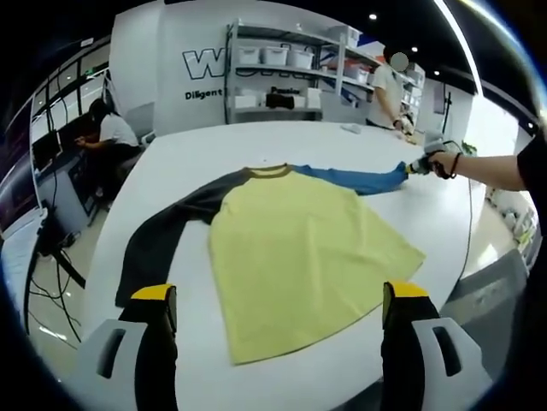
[request] Would the point at (296,59) be more than 4 meters from the camera in this shot? (Y/N)
[reply] N
[request] Compared to the point at (323,238), how much farther from the lens is the point at (208,156)?
[reply] 0.278 meters
[request] Estimate how far from the lens the point at (261,114) is.
[reply] 2.364 meters
[request] Which is nearest the camera out of the point at (167,201) and the point at (285,101)?
[reply] the point at (167,201)
[request] depth of the point at (309,282)
[reply] 0.236 meters
[request] Let me check the distance from the point at (208,156) to the point at (309,282).
[reply] 0.530 meters
